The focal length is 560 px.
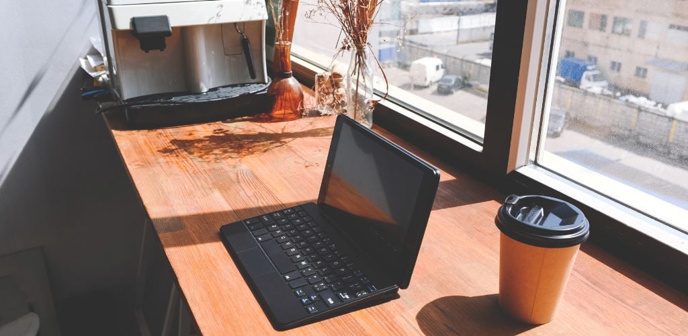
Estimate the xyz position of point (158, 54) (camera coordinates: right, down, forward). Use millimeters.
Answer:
(-490, -301, 1470)

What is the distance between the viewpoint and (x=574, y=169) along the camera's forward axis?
103 cm

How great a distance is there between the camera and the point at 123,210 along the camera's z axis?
2.06m

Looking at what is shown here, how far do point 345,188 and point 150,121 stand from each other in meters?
0.74

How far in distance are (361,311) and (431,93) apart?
0.77 m

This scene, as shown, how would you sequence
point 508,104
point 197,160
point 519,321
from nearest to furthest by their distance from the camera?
point 519,321 < point 508,104 < point 197,160

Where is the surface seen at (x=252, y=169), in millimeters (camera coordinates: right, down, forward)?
(-204, 4, 1238)

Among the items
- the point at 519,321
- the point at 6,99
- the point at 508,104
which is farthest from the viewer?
the point at 6,99

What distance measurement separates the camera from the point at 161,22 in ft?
4.44

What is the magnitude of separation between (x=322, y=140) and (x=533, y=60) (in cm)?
56

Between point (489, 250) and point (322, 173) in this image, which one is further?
point (322, 173)

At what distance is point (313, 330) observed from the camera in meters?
0.74

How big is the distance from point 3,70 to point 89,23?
30 cm

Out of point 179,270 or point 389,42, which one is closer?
point 179,270

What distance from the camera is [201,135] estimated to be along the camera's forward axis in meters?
1.43

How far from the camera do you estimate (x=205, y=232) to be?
38.5 inches

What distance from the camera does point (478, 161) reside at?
117cm

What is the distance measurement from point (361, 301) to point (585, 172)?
51cm

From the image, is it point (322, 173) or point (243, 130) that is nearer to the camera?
point (322, 173)

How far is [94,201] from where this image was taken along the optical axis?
2004 mm

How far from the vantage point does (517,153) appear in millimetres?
1080

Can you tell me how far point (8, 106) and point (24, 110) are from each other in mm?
47

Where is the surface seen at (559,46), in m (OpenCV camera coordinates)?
(0.39, -0.22, 1.01)
